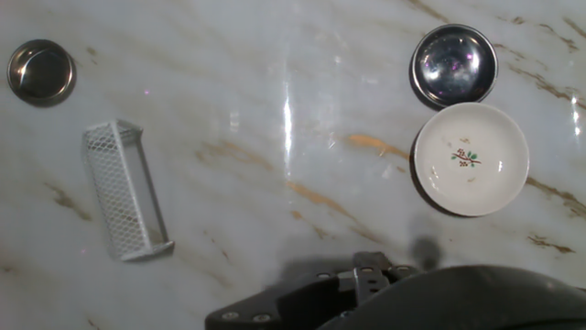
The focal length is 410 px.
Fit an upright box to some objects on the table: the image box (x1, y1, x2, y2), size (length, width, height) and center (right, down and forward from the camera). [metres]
1. white mesh basket: [82, 120, 174, 261], [0.122, 0.042, 0.064], [-0.146, 0.020, 0.363] m
2. white ceramic plate: [414, 103, 529, 216], [0.099, 0.097, 0.019], [0.162, -0.005, 0.382] m

